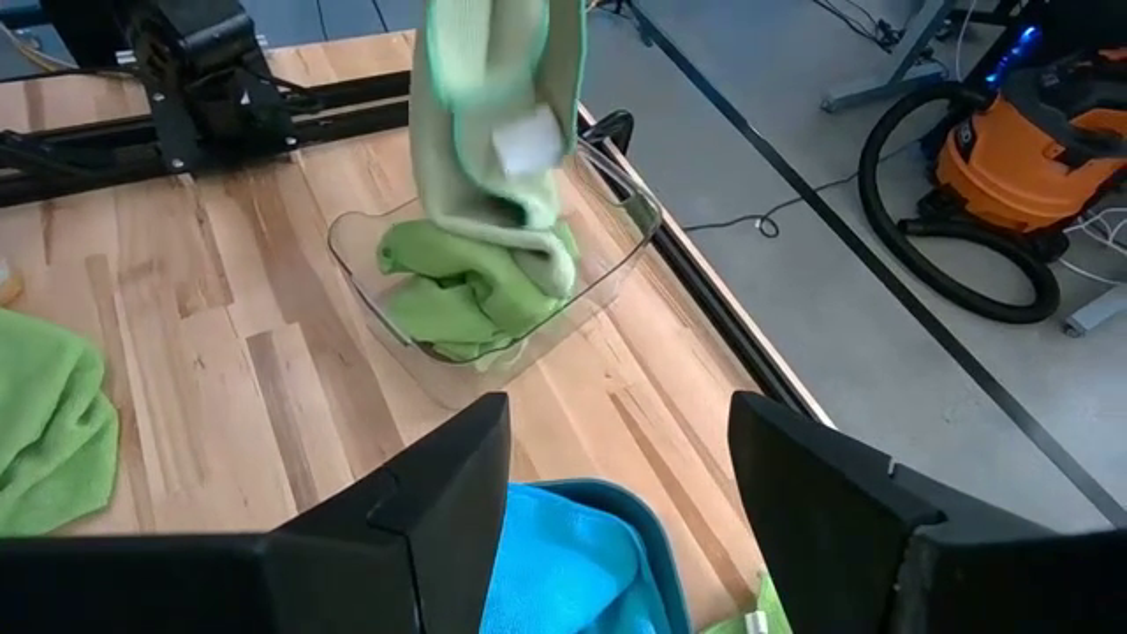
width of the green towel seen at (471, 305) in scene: 13.0 cm
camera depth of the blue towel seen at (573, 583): 32.7 cm
